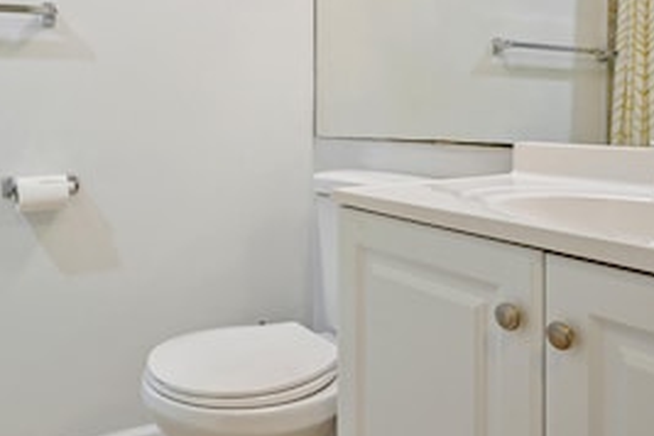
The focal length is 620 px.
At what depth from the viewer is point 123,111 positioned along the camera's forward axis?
1550 millimetres

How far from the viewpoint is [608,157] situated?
132 cm

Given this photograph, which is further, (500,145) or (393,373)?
(500,145)

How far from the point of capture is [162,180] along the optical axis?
5.41 ft

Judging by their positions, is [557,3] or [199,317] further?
[199,317]

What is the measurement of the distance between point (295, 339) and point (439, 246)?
0.63 metres

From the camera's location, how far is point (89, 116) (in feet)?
4.91

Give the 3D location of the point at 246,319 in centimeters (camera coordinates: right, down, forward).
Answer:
(-25, 28, 188)

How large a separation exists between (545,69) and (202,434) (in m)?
1.03

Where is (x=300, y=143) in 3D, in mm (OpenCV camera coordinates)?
(-94, -238, 1904)

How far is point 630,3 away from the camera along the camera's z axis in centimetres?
127

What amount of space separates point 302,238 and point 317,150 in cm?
27

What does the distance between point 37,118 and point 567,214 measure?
1163 millimetres

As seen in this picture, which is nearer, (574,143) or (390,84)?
(574,143)

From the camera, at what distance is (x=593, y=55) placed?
133 centimetres

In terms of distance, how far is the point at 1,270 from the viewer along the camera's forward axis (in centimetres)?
144

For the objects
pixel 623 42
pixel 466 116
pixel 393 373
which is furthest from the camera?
pixel 466 116

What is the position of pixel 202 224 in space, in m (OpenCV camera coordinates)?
(-0.36, 0.01, 1.74)

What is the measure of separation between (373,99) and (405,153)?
0.58ft

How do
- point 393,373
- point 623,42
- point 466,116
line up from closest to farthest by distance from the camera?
1. point 393,373
2. point 623,42
3. point 466,116

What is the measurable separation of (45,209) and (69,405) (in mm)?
512

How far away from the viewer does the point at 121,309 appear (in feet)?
5.40

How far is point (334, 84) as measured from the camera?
1847 millimetres
